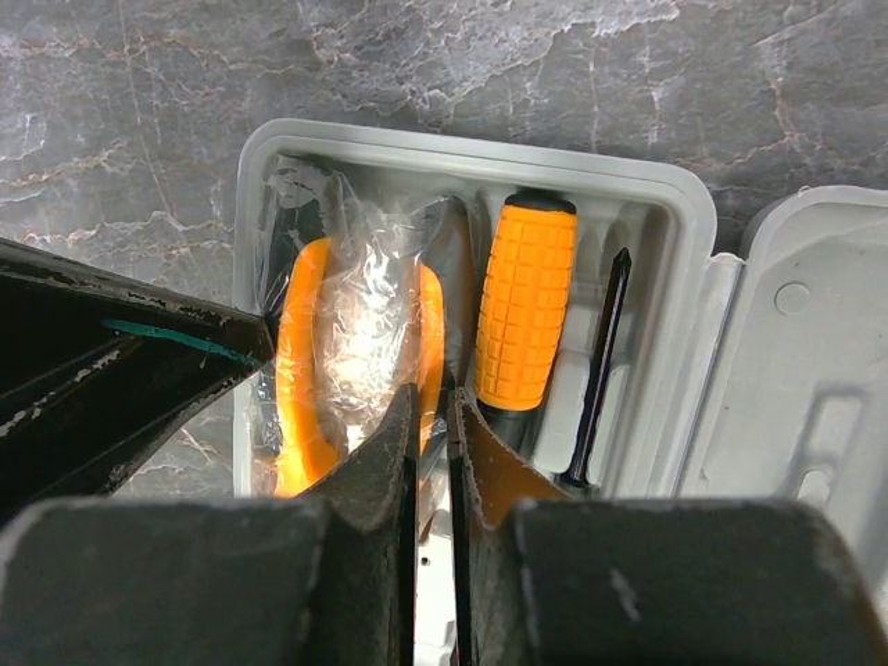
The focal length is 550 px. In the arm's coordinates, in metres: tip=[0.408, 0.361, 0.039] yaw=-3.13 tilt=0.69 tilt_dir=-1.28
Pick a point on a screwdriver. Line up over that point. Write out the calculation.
Screwdriver: at (532, 255)
Spot straight below the gripper: (450, 374)
Error right in the picture ≈ 0.025 m
Error up in the picture ≈ 0.040 m
Picture right, in the arm's axes = (cos(yaw), sin(yaw)) = (cos(-3.13), sin(-3.13)) = (-1.000, -0.012)
Picture up, in the arm's axes = (-sin(yaw), cos(yaw)) = (0.012, -1.000)
Move = error right × picture right + error up × picture up = 0.025 × (-1.000, -0.012) + 0.040 × (0.012, -1.000) = (-0.025, -0.040) m
Target = tip + move = (0.408, 0.361) + (-0.025, -0.040) = (0.383, 0.321) m
Distance to move = √((-0.025)² + (-0.040)²) = 0.047 m
Lined up to begin with (within 0.02 m)? 0.047 ≥ 0.02, so no
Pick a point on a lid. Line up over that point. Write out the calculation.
Lid: at (794, 415)
Spot straight below the gripper: (450, 374)
Error right in the picture ≈ 0.099 m
Error up in the picture ≈ -0.006 m
Picture right, in the arm's axes = (cos(yaw), sin(yaw)) = (cos(-3.13), sin(-3.13)) = (-1.000, -0.012)
Picture up, in the arm's axes = (-sin(yaw), cos(yaw)) = (0.012, -1.000)
Move = error right × picture right + error up × picture up = 0.099 × (-1.000, -0.012) + (-0.006) × (0.012, -1.000) = (-0.099, 0.005) m
Target = tip + move = (0.408, 0.361) + (-0.099, 0.005) = (0.309, 0.366) m
Distance to move = √((-0.099)² + 0.005²) = 0.099 m
Lined up to begin with (within 0.02 m)? 0.099 ≥ 0.02, so no
